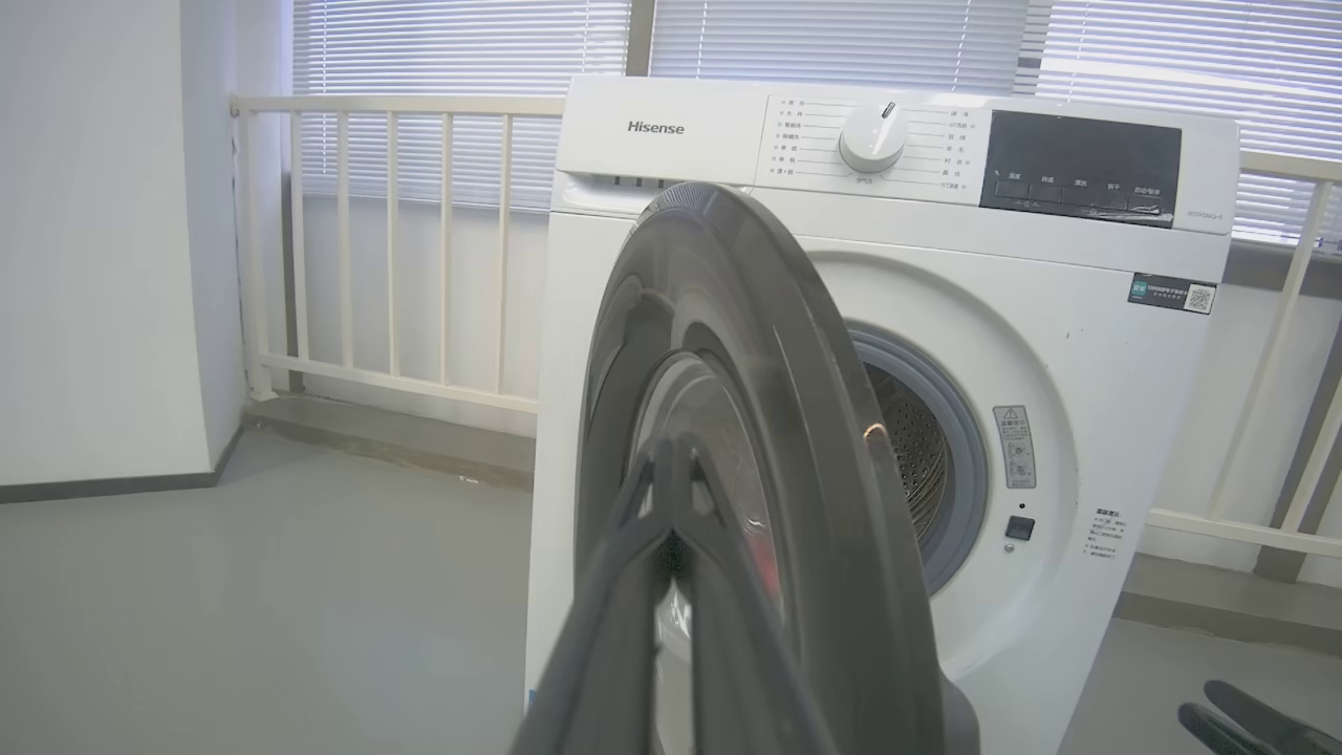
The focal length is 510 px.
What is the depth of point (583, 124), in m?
0.478
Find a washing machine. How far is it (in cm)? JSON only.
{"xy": [1009, 223], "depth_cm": 41.2}
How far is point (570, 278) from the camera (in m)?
0.508
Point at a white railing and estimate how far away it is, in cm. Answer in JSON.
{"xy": [249, 106], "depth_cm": 138.5}
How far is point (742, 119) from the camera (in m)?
0.445
